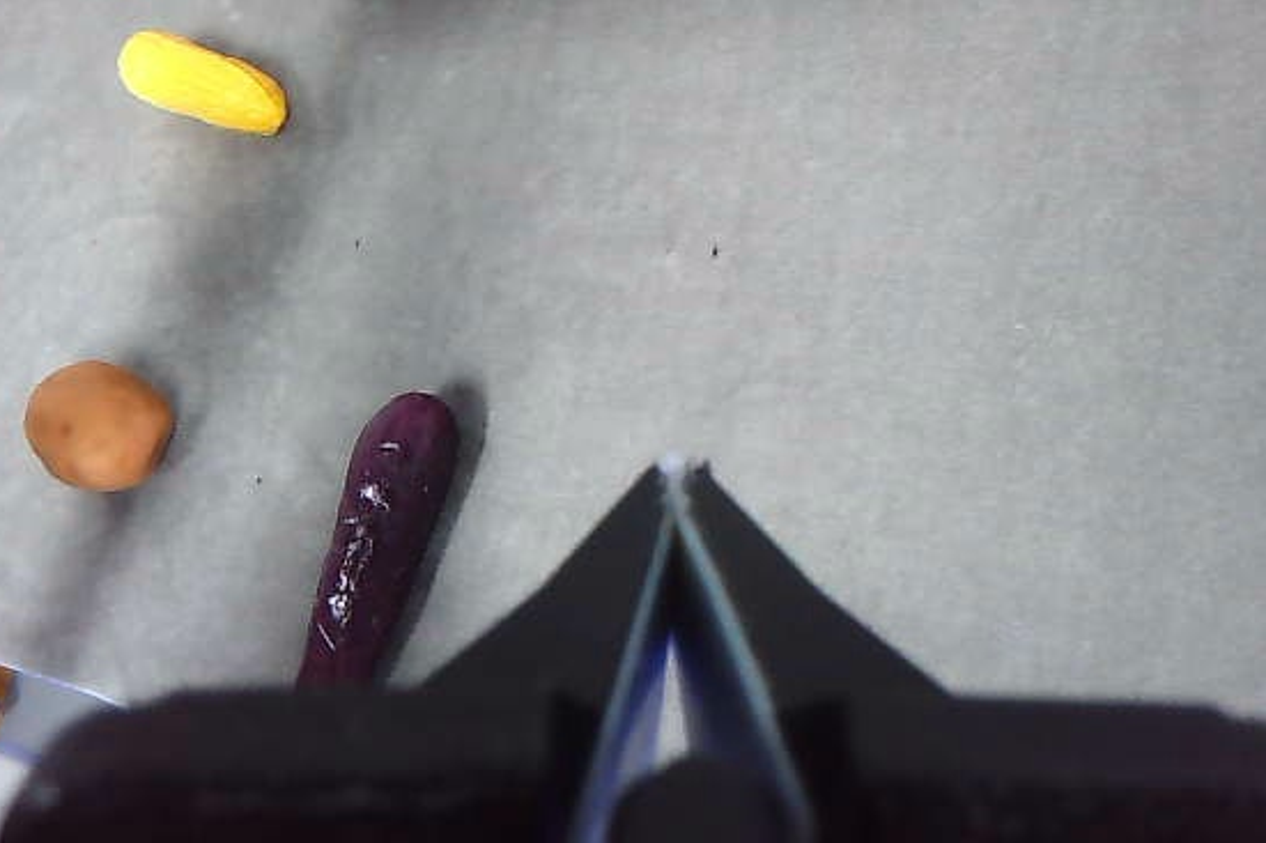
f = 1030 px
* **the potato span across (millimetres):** 75
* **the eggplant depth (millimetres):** 465
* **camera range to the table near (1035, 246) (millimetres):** 420
